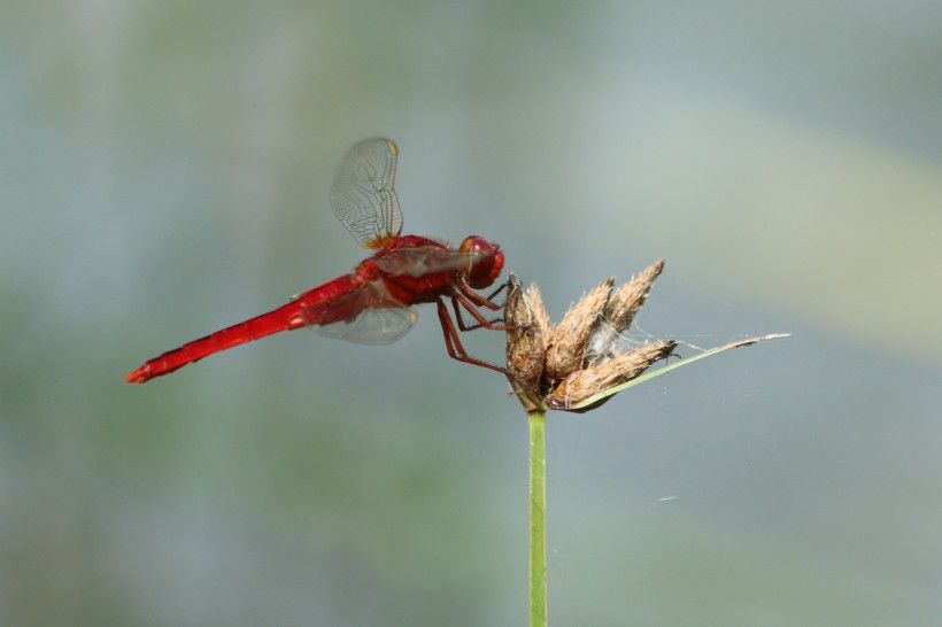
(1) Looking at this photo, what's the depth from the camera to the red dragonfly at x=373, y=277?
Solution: Approximately 122 millimetres
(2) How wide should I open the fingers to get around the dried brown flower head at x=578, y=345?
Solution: Approximately 15 millimetres
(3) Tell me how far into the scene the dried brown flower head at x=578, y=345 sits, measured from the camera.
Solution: Approximately 91 millimetres
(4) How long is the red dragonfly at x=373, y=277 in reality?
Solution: Approximately 41 millimetres
